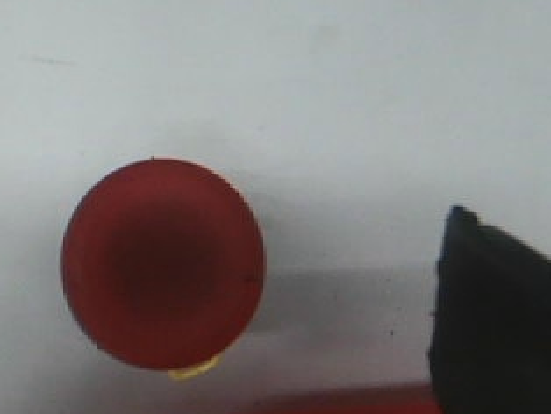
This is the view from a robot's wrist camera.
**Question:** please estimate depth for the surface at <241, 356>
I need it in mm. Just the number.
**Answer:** 237

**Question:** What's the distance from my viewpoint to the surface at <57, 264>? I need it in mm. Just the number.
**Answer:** 233

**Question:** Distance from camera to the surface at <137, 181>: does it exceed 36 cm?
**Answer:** no

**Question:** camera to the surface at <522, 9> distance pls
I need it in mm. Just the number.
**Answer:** 270

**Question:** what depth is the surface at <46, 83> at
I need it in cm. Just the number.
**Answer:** 23.8

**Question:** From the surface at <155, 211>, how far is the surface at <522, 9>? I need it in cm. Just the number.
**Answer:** 15.6

